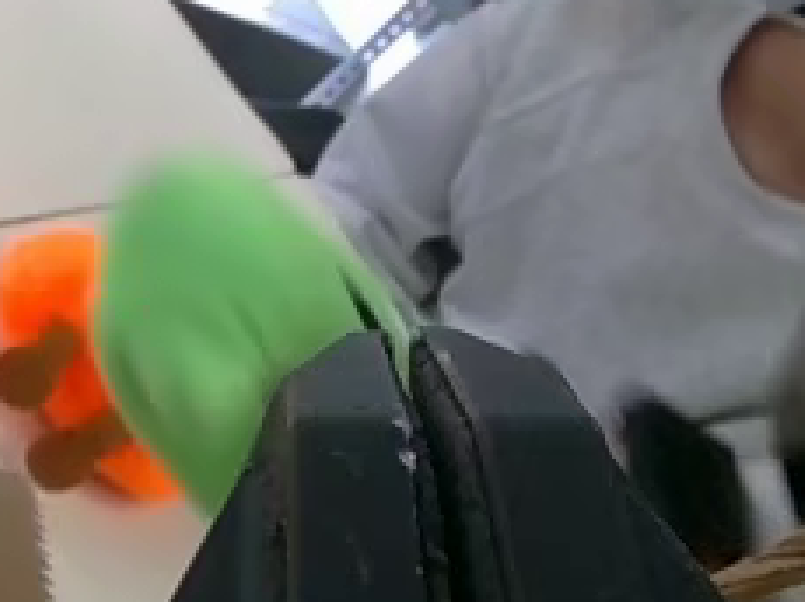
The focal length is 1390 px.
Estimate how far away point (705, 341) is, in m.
0.860
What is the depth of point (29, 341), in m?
0.406
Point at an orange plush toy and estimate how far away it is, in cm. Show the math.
Location: (47, 274)
Endpoints: (22, 238), (100, 481)
Size in pixels = √((100 - 22)² + (481 - 238)²) = 255 px
Actual size ≈ 7.8 cm
Depth = focal length · actual size / size in pixels = 1390 · 7.8 / 255 = 42.5 cm
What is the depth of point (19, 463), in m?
0.399
